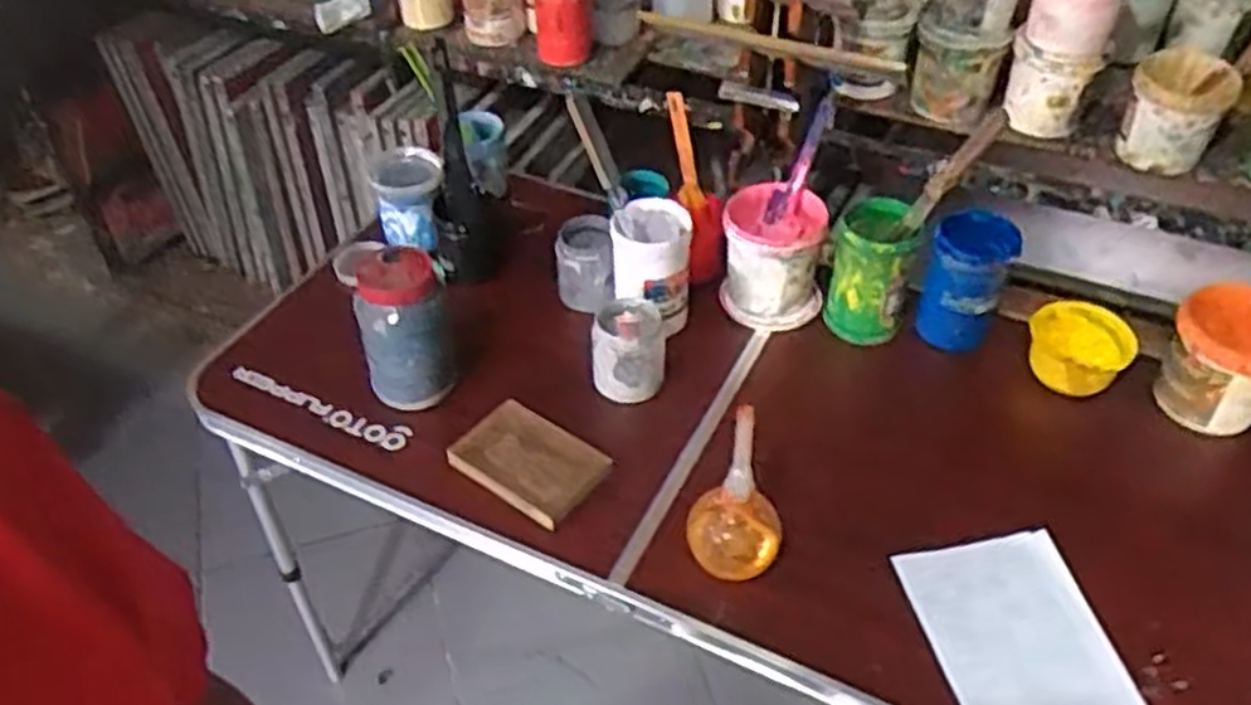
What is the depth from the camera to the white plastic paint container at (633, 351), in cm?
114.3
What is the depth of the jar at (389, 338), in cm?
110.4
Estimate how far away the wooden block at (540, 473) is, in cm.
106.5
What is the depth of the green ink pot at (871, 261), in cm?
121.0
